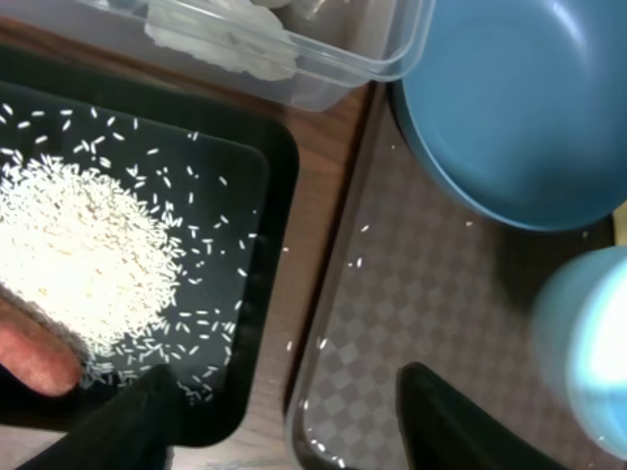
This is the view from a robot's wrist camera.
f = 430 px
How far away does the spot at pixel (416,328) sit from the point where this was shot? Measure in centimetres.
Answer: 30.4 centimetres
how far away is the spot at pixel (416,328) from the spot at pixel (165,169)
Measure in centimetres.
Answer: 20.1 centimetres
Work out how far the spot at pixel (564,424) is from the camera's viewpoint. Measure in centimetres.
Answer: 33.8 centimetres
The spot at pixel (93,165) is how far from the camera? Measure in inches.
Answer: 9.7 inches
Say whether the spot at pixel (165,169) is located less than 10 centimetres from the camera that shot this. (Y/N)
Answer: N
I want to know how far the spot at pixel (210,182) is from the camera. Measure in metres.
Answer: 0.266 metres
